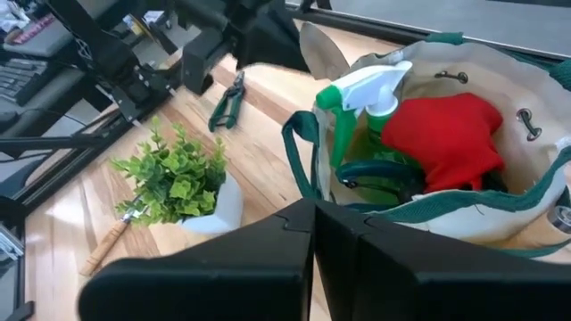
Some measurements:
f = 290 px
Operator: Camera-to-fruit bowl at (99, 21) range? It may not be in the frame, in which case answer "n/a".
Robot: n/a
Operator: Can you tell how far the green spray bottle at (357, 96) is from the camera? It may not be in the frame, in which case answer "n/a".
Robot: 22.2 cm
